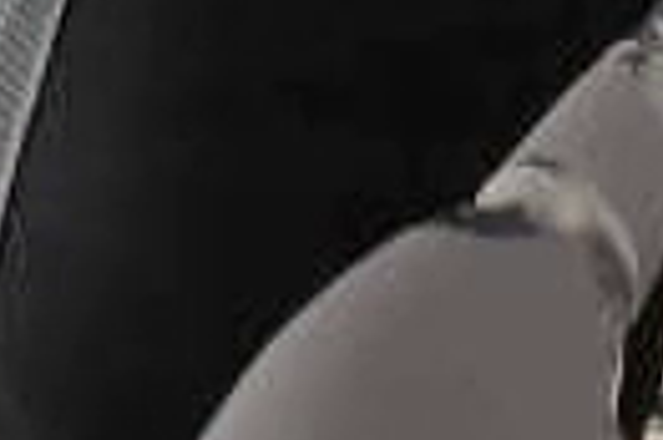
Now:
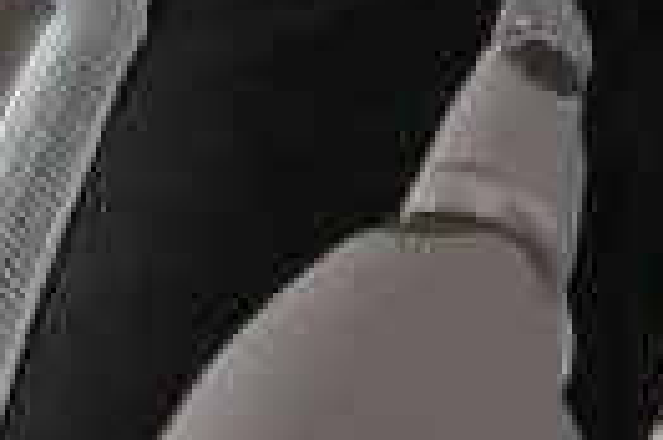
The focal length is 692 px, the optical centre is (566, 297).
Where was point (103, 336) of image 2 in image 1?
[71, 234]
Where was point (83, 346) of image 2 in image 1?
[52, 248]
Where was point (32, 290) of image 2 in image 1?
out of view
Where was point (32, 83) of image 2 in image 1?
out of view
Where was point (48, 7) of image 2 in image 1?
out of view
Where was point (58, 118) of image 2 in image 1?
[12, 25]
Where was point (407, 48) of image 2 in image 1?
out of view
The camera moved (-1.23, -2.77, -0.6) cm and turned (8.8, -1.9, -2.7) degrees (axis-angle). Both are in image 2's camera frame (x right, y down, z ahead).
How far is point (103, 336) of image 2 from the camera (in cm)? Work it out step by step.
Same point in image 1: (71, 234)
Lens distortion: too large to triangulate
Depth by eye ≈ 128.7 cm
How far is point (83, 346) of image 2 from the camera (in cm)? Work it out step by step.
Same point in image 1: (52, 248)
Lens distortion: too large to triangulate
Depth by eye ≈ 131.7 cm
